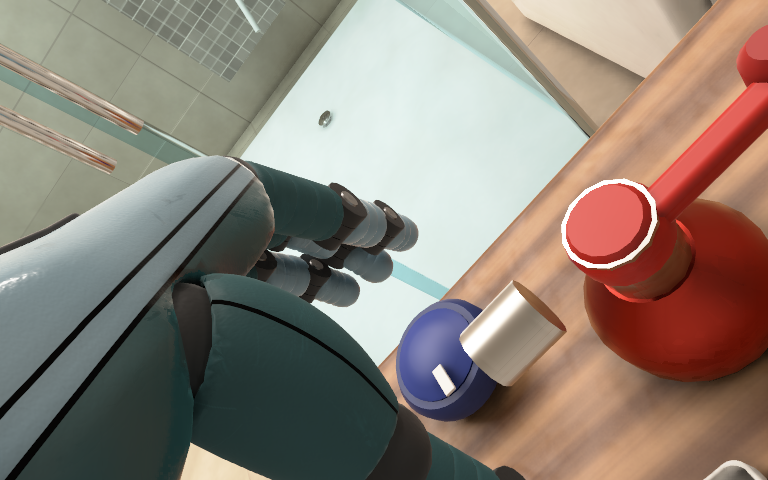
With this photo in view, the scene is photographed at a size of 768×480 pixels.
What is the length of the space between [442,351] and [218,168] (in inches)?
15.14

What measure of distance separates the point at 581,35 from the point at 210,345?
1612 millimetres

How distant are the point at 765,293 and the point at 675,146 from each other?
15.7cm

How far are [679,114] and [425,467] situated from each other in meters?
0.463

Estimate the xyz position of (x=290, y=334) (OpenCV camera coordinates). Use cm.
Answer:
(-1.3, 1.3, 8.1)

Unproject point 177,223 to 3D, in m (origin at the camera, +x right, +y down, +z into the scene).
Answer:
(-0.032, -0.003, 0.089)

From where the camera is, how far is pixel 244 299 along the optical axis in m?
0.081

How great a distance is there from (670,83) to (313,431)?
1.643ft

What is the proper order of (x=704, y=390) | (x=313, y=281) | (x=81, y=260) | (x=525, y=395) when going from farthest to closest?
(x=525, y=395)
(x=704, y=390)
(x=313, y=281)
(x=81, y=260)

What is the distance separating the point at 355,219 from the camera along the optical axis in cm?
15.1

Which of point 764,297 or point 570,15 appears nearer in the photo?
point 764,297

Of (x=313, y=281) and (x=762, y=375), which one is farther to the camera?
(x=762, y=375)

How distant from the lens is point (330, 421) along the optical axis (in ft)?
0.270

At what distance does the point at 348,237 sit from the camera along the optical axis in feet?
0.518

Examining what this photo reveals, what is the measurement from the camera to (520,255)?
52.4 cm

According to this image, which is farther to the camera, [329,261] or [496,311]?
[496,311]

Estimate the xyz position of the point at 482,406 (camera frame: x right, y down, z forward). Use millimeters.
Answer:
(83, 141, 492)

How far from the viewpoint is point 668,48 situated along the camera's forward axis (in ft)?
3.672

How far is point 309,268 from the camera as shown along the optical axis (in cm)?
18.1

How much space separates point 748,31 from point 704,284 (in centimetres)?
24.2

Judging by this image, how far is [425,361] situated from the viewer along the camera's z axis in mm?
480

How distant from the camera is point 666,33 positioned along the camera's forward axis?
1.062 m

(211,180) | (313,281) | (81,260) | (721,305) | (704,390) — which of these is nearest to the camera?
(81,260)
